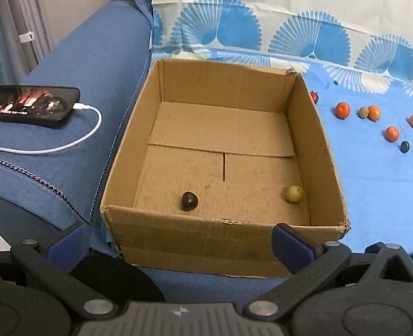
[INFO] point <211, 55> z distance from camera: 76 centimeters
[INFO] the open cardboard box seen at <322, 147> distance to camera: 38 centimeters
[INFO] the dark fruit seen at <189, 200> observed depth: 39 centimeters
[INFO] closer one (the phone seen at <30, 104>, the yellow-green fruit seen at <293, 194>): the phone
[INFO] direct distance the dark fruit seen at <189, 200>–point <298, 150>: 22 centimeters
